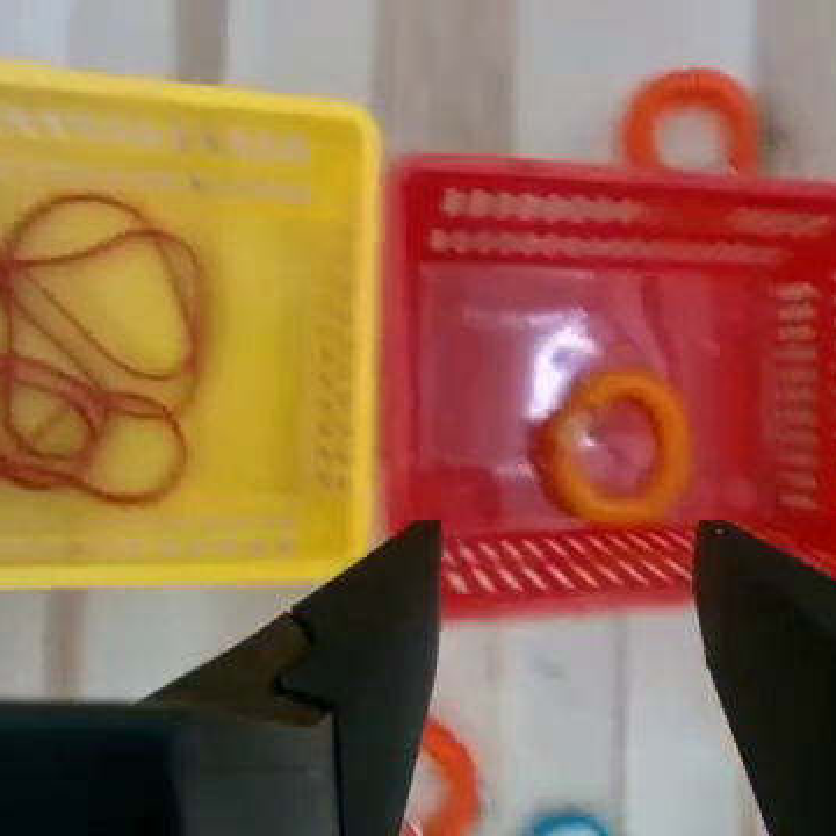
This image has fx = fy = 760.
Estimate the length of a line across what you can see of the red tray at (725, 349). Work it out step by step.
Physical span ≈ 11.2 cm
Edges: (653, 175), (653, 602)
Span in pixels = 602 - 175 = 427 px
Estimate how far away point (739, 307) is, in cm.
26.1
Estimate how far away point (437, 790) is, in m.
0.234
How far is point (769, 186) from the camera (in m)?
0.205
